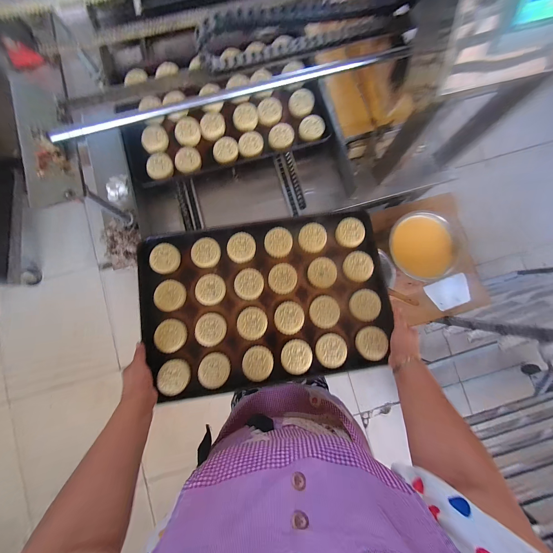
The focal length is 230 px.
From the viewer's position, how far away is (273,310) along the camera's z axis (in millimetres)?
592

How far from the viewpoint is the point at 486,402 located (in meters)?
1.319

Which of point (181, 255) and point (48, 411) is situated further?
point (48, 411)

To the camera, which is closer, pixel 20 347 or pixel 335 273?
pixel 335 273

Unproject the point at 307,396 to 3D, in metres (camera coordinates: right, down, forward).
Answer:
(0.088, 0.337, 0.654)

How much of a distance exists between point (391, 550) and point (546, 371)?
1.733 meters

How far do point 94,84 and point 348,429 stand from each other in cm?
125.8

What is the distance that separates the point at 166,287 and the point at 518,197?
230.5 cm

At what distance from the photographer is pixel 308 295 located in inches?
23.59

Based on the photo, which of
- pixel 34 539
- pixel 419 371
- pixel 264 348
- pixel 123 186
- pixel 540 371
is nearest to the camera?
pixel 34 539

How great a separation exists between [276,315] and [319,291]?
0.423ft

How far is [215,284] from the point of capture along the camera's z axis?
576mm

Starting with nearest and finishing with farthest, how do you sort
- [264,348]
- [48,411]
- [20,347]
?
[264,348] < [20,347] < [48,411]

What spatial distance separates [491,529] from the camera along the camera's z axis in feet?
0.700

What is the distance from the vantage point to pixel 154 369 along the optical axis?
20.90 inches

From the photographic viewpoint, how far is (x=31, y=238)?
1258 millimetres

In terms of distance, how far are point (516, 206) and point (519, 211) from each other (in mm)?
45

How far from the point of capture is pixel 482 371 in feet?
4.437

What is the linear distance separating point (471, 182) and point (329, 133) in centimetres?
178.3

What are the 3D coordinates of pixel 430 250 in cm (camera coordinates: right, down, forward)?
(47.9, -8.1, 72.5)

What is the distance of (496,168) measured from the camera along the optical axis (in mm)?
1699

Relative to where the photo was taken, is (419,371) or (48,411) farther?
(48,411)

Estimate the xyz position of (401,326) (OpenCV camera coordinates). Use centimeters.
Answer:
(27.5, 11.0, 51.3)
